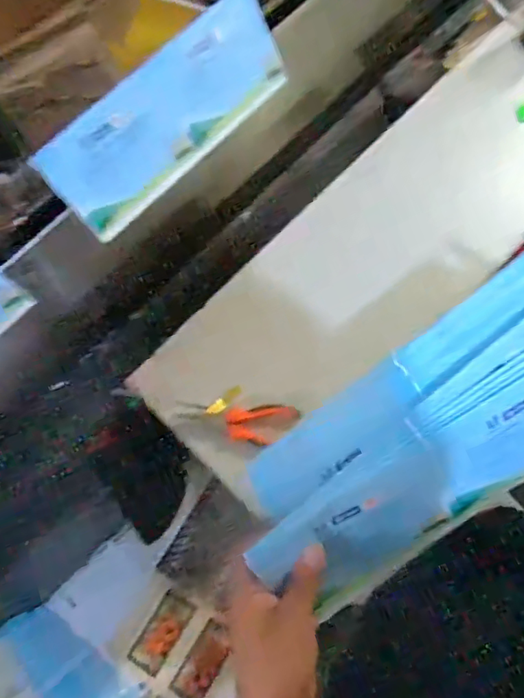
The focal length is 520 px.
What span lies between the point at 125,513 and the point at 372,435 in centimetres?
53.7

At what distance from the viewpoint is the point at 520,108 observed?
733 mm

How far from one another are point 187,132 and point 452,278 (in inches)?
16.36

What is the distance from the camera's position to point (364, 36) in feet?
2.76

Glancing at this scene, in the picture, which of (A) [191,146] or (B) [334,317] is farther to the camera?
(B) [334,317]

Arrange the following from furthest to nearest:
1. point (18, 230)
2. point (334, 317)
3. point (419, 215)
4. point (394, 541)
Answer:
point (334, 317)
point (419, 215)
point (18, 230)
point (394, 541)

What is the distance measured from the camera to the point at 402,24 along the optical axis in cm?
84.8

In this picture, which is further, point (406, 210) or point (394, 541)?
point (406, 210)

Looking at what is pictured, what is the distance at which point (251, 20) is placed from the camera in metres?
0.59

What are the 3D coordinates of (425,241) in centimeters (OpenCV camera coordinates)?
(24.0, -15.5, 75.0)

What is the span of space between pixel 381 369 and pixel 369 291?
410 mm

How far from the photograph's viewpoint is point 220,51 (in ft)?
1.94

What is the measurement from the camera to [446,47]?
2.867ft

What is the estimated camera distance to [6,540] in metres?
0.66

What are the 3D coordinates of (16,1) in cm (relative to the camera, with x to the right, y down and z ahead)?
(-41.2, -58.5, 90.7)

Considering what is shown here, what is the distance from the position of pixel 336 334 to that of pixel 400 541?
446 mm

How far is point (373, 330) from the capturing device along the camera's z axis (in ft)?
2.67

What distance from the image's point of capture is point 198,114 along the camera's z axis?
0.61 meters

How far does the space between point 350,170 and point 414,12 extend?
12.89 inches

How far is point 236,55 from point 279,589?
0.56 m

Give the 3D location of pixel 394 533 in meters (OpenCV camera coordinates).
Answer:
(0.109, 0.152, 0.415)

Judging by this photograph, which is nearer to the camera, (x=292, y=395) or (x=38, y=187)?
(x=38, y=187)

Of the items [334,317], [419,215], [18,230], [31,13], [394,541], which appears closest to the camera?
[394,541]
